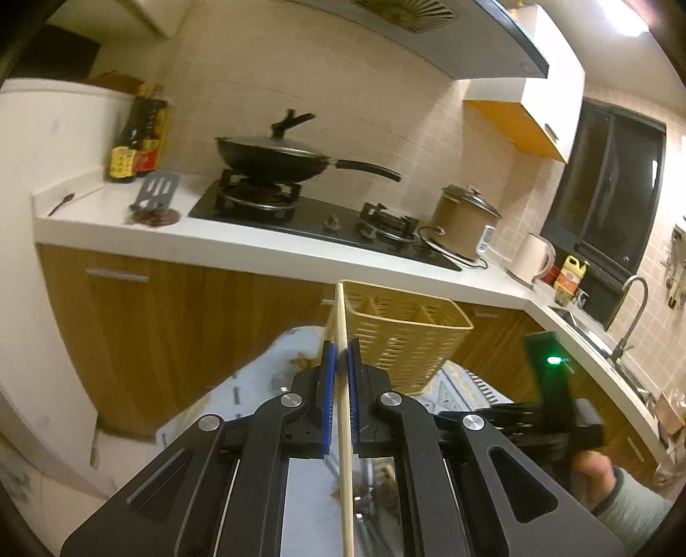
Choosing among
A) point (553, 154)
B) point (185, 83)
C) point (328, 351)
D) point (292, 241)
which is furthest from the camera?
point (553, 154)

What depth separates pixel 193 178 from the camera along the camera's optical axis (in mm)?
697

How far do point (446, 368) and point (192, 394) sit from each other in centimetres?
59.6

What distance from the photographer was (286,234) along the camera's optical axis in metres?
0.499

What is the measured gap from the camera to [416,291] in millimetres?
576

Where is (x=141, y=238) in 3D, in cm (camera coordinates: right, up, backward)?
(-32.0, 7.3, -32.5)

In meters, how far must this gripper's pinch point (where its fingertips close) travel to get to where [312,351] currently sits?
0.287

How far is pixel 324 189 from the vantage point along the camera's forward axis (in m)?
0.979

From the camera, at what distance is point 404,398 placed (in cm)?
7.8

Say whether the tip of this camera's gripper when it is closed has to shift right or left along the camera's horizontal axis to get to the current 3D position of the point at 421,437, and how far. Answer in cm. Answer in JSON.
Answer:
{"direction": "right", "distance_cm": 2.1}

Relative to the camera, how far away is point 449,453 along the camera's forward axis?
62mm

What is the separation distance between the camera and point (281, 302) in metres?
0.489

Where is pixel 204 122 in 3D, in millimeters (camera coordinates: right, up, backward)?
(-477, 558, -692)

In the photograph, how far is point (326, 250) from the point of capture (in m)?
0.495

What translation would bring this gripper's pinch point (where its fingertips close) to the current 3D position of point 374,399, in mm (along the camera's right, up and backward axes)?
(11, -4, 49)

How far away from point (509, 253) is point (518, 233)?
12.5 cm

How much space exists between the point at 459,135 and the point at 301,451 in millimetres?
1336

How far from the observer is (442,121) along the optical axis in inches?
37.82

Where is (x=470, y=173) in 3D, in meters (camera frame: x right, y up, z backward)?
(0.646, 0.564, -1.149)

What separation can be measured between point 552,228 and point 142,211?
1.883 metres

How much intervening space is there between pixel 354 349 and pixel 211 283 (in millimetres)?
393

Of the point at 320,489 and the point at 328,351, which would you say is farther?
the point at 320,489

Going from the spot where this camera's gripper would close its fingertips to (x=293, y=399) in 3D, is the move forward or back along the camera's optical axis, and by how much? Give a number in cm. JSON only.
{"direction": "back", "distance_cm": 5.1}

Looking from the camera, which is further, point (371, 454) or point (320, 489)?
point (320, 489)

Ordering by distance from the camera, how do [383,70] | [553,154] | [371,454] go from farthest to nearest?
[553,154] > [383,70] > [371,454]

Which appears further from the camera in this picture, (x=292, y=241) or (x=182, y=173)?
(x=182, y=173)

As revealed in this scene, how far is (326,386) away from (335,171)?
0.988m
